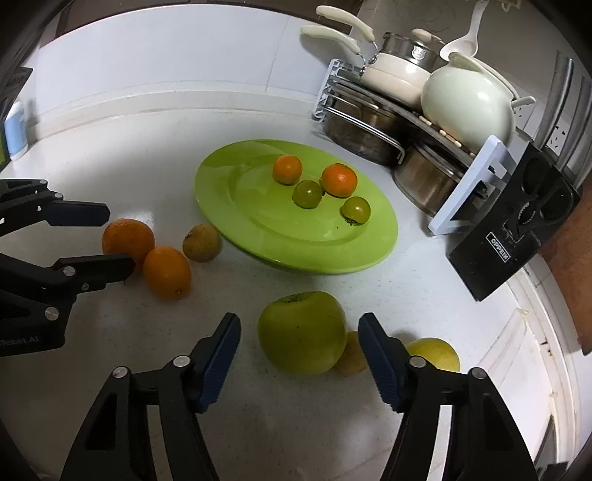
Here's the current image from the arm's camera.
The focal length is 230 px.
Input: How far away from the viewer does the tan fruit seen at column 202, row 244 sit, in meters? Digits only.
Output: 0.146
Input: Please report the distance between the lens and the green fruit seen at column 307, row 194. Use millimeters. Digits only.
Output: 216
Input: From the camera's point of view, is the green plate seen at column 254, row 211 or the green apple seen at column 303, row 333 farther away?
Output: green plate
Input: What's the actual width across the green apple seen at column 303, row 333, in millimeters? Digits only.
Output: 45
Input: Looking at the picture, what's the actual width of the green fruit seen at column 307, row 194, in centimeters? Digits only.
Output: 2.8
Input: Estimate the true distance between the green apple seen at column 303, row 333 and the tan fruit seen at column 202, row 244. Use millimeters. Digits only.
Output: 92
